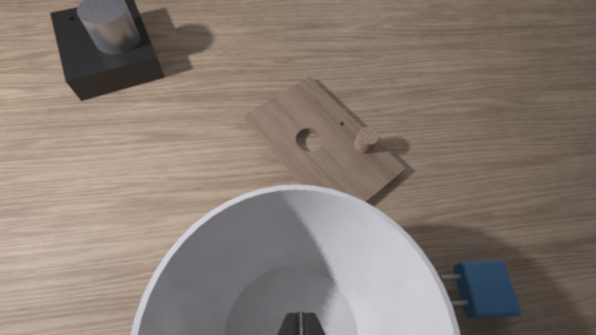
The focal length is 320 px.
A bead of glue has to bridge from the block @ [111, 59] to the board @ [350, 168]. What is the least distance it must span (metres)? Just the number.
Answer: 0.097
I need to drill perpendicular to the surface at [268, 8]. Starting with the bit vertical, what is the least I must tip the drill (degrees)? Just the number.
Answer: 0
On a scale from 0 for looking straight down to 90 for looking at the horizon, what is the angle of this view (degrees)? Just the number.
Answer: 28
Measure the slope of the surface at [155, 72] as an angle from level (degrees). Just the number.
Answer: 90
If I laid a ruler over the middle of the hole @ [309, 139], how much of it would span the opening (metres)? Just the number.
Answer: 0.026
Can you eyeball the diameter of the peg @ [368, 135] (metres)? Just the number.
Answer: 0.019
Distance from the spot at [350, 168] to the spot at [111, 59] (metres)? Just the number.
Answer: 0.246
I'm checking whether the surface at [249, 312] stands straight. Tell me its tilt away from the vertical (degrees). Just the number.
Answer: 90
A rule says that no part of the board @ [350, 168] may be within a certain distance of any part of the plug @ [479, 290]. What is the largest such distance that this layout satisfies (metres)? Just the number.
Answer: 0.080
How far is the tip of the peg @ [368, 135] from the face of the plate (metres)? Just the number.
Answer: 0.017
